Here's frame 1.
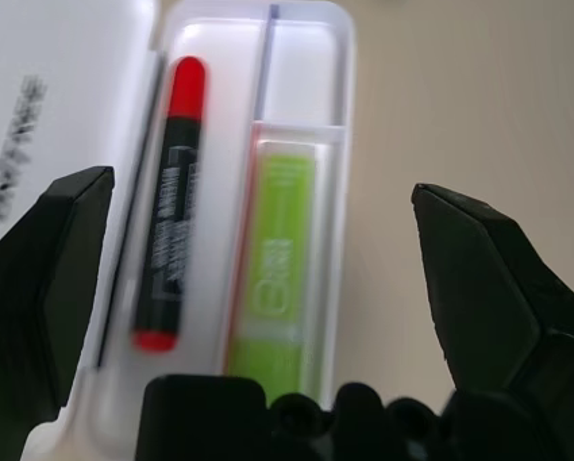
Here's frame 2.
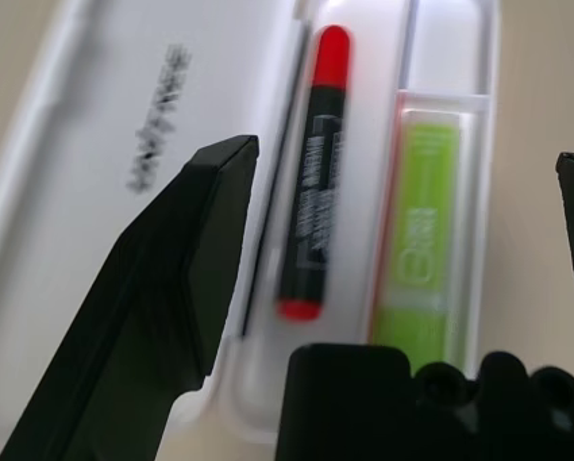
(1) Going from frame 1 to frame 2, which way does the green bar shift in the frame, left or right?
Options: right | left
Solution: right
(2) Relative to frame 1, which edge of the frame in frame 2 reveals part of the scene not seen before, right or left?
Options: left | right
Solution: left
